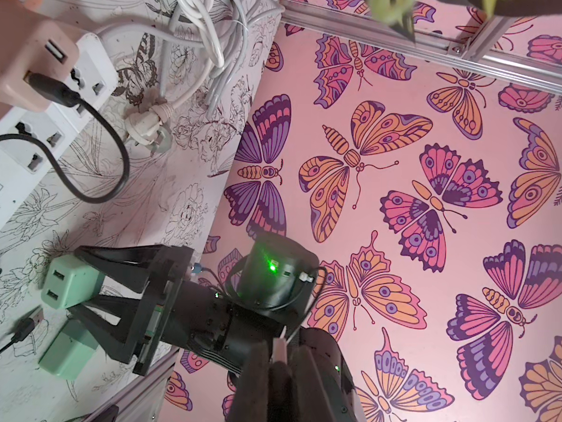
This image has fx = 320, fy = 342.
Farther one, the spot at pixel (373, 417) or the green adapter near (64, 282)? The spot at pixel (373, 417).
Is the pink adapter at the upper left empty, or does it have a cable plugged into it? It has a black cable plugged into it.
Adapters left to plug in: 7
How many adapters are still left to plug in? 7 adapters
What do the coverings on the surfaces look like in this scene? One is pink with colourful butterflies, and the other is white with dark line drawings of flowers.
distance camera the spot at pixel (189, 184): Around 51 centimeters.
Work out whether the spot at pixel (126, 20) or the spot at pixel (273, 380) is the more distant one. The spot at pixel (126, 20).
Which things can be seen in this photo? A black robot gripper, green and pink adapters, a white power strip, and black and white cables are in view.
